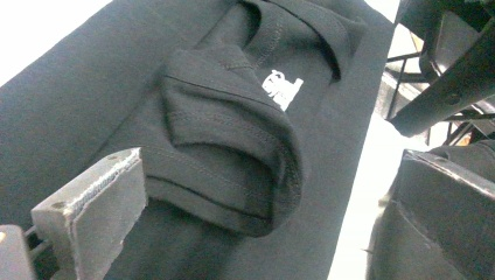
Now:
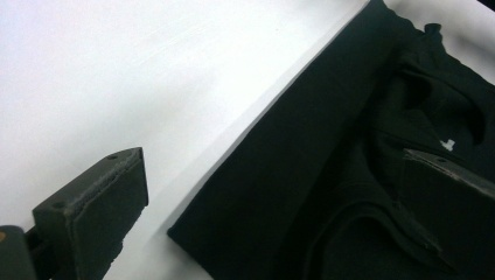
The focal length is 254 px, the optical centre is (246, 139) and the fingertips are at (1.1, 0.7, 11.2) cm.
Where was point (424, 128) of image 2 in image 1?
[236, 69]
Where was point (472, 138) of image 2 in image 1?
[330, 74]
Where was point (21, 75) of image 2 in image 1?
out of view
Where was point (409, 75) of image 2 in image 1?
[246, 1]
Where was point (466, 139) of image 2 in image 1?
[322, 76]
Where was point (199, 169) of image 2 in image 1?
out of view
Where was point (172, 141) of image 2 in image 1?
out of view
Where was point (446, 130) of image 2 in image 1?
[296, 66]
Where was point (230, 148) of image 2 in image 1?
out of view
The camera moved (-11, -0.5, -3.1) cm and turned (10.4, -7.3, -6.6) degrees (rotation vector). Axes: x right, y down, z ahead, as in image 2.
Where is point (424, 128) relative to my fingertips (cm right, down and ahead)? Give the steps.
In image 1: (236, 69)
Lens distortion: small
With the camera's turn undone = (236, 69) rotated by (-10.4, 7.3, 6.6) degrees = (274, 118)
Parallax in x = 274 − 424 = -150 px
Pixels from centre = 274 − 246 = 28 px
Depth = (focal length × move right − pixels from centre × move ahead) ÷ parallax = (254 × (-11) − 28 × (-3.1)) ÷ (-150) = (-2794 − (-86.8)) ÷ (-150) = -2707.2 ÷ (-150) = 18.0 cm
Right of the camera ≈ 12.8 cm
Down from the camera ≈ -0.8 cm
Offset = (right, down, depth) − fingertips = (12.8, -0.8, 18.0) − (1.1, 0.7, 11.2) = (11.7, -1.5, 6.8) cm
Between the fingers? no
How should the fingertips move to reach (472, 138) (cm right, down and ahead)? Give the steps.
In image 1: (330, 74)
Lens distortion: small
With the camera's turn undone = (330, 74) rotated by (-10.4, 7.3, 6.6) degrees = (369, 131)
Parallax in x = 369 − 472 = -103 px
Pixels from centre = 369 − 246 = 123 px
Depth = (focal length × move right − pixels from centre × move ahead) ÷ parallax = (254 × (-11) − 123 × (-3.1)) ÷ (-103) = (-2794 − (-381.3)) ÷ (-103) = -2412.7 ÷ (-103) = 23.4 cm
Right of the camera ≈ 21.1 cm
Down from the camera ≈ -0.1 cm
Offset = (right, down, depth) − fingertips = (21.1, -0.1, 23.4) − (1.1, 0.7, 11.2) = (20.0, -0.8, 12.2) cm
Between the fingers? no
